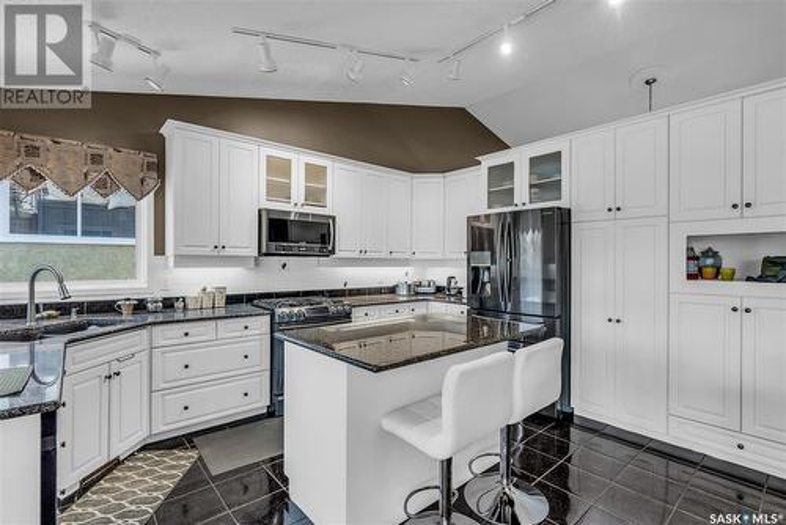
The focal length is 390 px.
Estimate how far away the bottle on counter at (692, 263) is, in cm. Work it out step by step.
Opposite edges: (692, 246), (692, 279)
Physical size ≈ 25.6 cm
Size in the image = 279 - 246 = 33 px
Distance = focal length · physical size / size in the image = 390 · 25.6 / 33 = 302.5 cm
